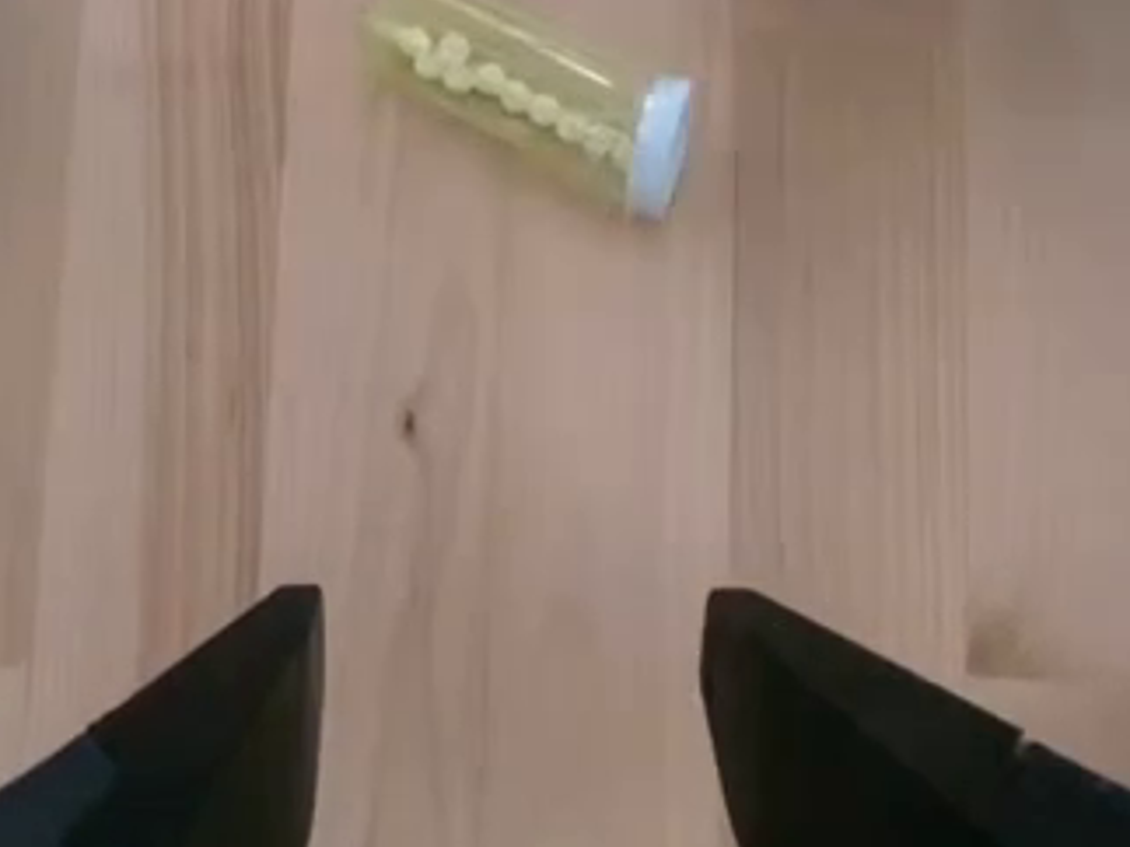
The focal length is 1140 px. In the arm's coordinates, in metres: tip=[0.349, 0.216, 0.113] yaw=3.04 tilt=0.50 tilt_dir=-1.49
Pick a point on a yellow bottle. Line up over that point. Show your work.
Yellow bottle: at (523, 92)
Where the gripper would land: (520, 612)
Error right in the picture ≈ 0.001 m
Error up in the picture ≈ 0.106 m
Picture right, in the arm's axes = (cos(yaw), sin(yaw)) = (cos(3.04), sin(3.04)) = (-0.995, 0.101)
Picture up, in the arm's axes = (-sin(yaw), cos(yaw)) = (-0.101, -0.995)
Move = error right × picture right + error up × picture up = 0.001 × (-0.995, 0.101) + 0.106 × (-0.101, -0.995) = (-0.012, -0.105) m
Target = tip + move = (0.349, 0.216) + (-0.012, -0.105) = (0.337, 0.111) m
Distance to move = √((-0.012)² + (-0.105)²) = 0.106 m
Lined up to begin with (within 0.02 m)? 0.106 ≥ 0.02, so no
